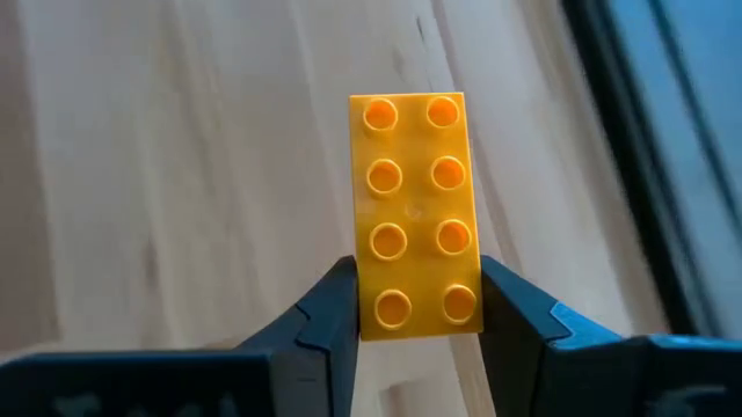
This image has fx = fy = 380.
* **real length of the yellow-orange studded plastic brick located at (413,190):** 2.3 inches
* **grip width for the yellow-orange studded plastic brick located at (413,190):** 1.2 inches
